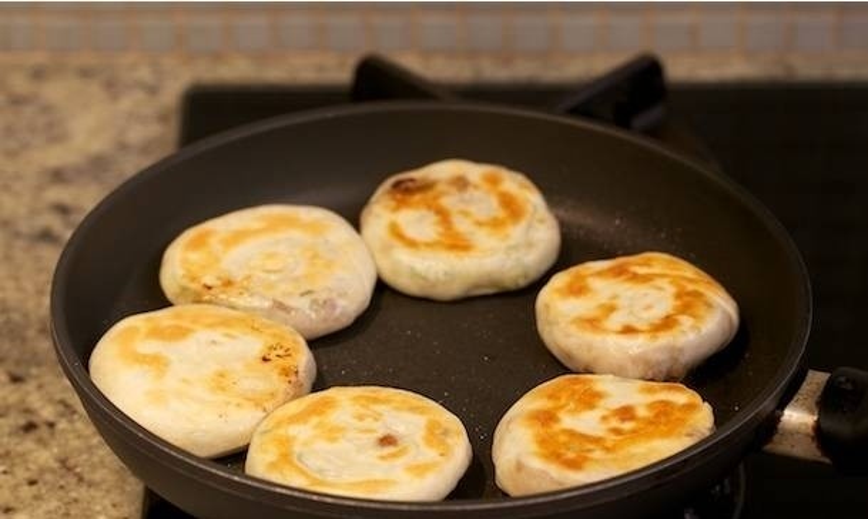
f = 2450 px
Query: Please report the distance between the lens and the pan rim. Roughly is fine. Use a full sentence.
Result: The z-distance from the camera to the pan rim is 848 millimetres.
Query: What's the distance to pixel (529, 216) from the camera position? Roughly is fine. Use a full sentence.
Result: The distance between the lens and pixel (529, 216) is 1073 millimetres.
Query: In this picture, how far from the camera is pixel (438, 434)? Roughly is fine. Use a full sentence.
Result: The distance from the camera to pixel (438, 434) is 930 millimetres.
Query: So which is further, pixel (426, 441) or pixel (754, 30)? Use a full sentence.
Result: Between pixel (426, 441) and pixel (754, 30), the one lying at greater depth is pixel (754, 30).
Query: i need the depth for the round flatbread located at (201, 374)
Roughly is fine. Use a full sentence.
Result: The camera sees the round flatbread located at (201, 374) at a depth of 958 millimetres.
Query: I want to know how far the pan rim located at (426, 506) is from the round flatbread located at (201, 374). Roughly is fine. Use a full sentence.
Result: The pan rim located at (426, 506) and the round flatbread located at (201, 374) are 147 millimetres apart.
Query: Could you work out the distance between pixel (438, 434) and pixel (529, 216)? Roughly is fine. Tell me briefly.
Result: Straight-line distance, pixel (438, 434) to pixel (529, 216): 171 millimetres.
